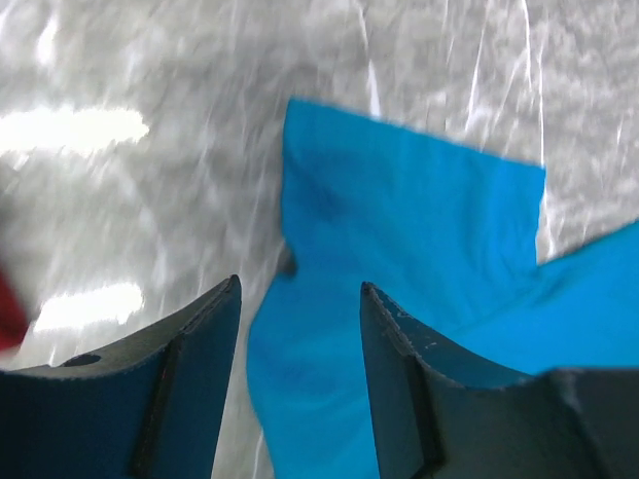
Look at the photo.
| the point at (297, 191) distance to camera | 20.6 centimetres |
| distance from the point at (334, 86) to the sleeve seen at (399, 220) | 8.0 centimetres |
